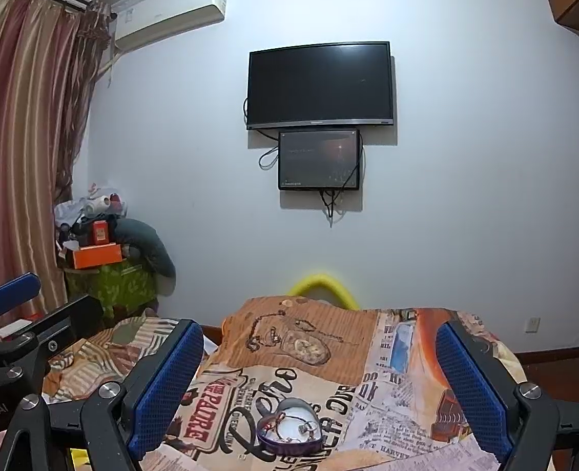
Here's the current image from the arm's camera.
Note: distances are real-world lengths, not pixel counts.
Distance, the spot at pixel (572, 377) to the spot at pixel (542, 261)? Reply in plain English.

Roughly 76 centimetres.

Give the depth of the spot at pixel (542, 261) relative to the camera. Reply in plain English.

Estimated at 130 centimetres.

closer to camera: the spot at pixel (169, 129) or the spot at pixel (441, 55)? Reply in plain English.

The spot at pixel (441, 55) is closer.

